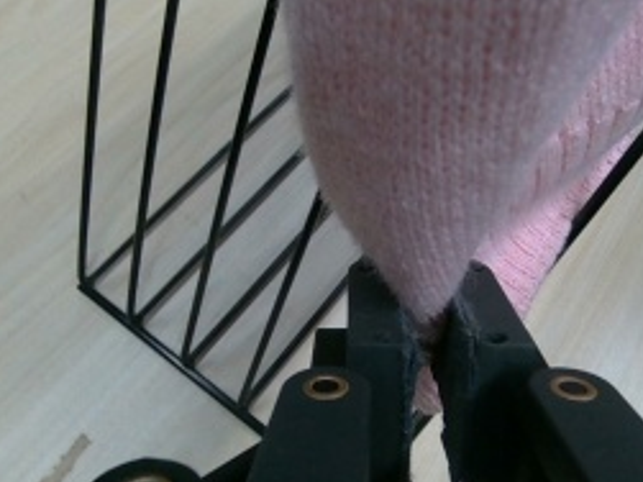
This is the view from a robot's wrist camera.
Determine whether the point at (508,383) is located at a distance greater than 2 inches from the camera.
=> yes
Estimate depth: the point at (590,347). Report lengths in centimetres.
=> about 25.8 centimetres
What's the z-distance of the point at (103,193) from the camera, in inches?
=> about 11.5 inches
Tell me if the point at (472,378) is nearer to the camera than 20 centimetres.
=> yes
